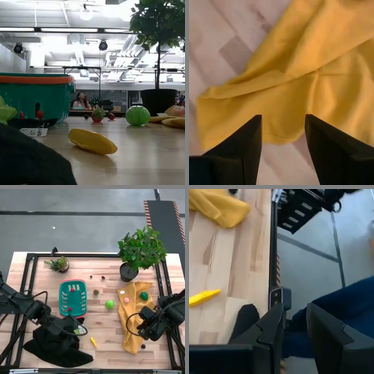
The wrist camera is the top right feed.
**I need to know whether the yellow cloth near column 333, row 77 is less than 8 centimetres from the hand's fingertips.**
nope

